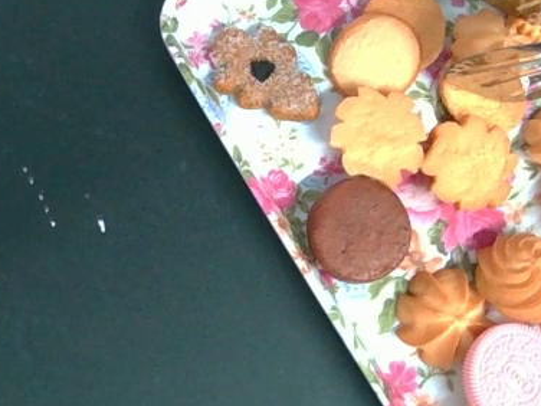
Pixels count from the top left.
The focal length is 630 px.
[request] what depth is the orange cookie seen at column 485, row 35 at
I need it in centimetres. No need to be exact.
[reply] 29 centimetres
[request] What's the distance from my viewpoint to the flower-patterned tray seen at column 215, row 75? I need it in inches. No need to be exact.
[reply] 11 inches
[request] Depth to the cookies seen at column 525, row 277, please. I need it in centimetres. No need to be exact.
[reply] 27 centimetres
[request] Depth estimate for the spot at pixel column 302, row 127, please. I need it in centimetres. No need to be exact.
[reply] 29 centimetres
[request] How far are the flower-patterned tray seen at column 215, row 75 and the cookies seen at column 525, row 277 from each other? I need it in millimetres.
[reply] 159 millimetres
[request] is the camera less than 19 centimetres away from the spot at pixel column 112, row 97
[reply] No
